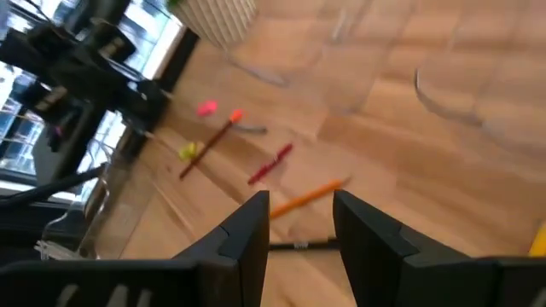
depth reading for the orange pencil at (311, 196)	0.334 m.
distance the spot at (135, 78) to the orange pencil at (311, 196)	0.563 m.
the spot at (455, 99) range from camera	0.271 m.
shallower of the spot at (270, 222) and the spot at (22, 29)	The spot at (270, 222).
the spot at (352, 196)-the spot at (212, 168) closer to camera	The spot at (352, 196).
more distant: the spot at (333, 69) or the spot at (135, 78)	The spot at (135, 78).
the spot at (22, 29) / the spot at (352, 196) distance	0.581 m.
